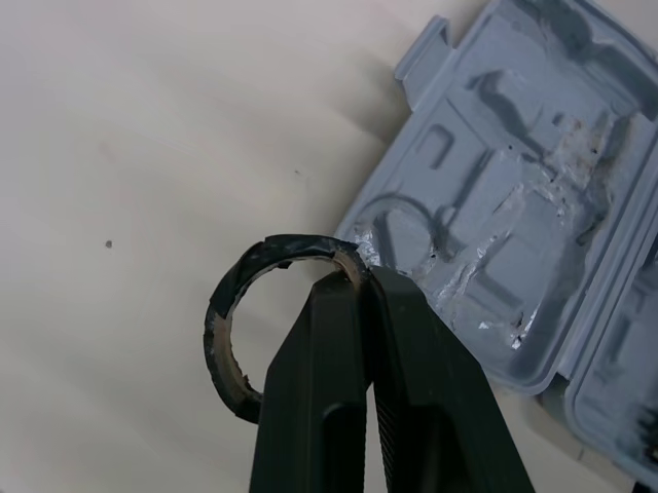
camera-nearest of the black tape roll seen at (x=220, y=312) and the point at (x=634, y=188): black tape roll seen at (x=220, y=312)
the point at (x=247, y=177) depth (from camera) (centimetres): 18.7
range to the point at (x=328, y=73) (centimetres): 20.1
the point at (x=526, y=147) distance from viewpoint (centimetres): 20.6
the black tape roll seen at (x=220, y=312) to the point at (x=634, y=188) dist (centimetres): 22.8
the point at (x=302, y=14) depth (from camera) (centimetres): 20.4
